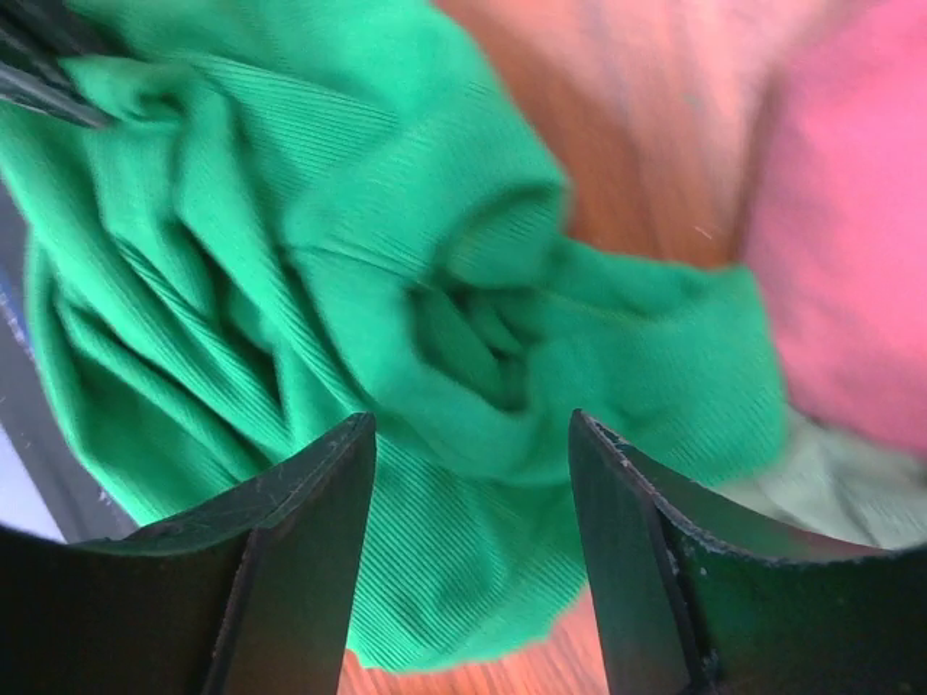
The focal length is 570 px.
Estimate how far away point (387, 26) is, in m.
0.130
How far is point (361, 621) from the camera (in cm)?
16.5
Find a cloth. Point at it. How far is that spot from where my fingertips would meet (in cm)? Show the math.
Where the fingertips would meet: at (469, 425), depth ≈ 14.9 cm
Cloth: at (835, 235), depth ≈ 13.1 cm
Ahead = object depth − fingertip depth = 13.1 − 14.9 = -1.8 cm
Right of the fingertips ≈ 8.5 cm
Down from the fingertips ≈ -4.6 cm
Straight-line distance = √(ahead² + right² + down²) = √((-1.8)² + 8.5² + (-4.6)²) = 9.8 cm
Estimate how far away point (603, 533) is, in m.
0.109
